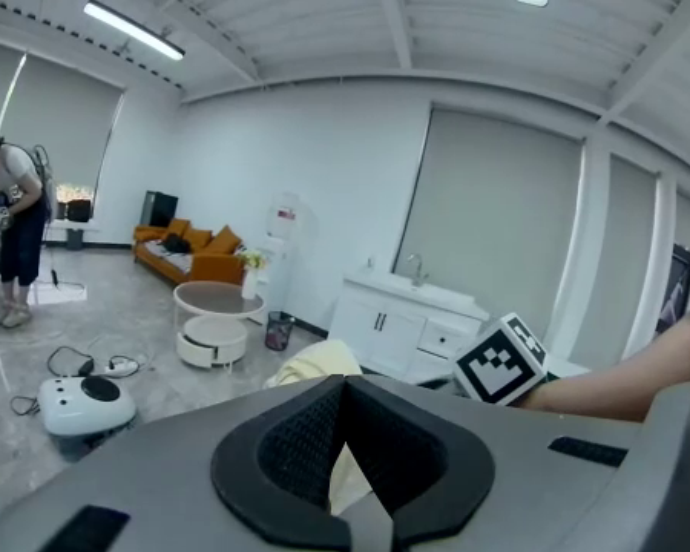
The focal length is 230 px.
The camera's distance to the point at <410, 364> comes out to 1.52 m.
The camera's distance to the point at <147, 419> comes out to 0.79 m.
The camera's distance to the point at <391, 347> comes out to 1.56 m.
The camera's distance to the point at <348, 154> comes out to 2.08 m.
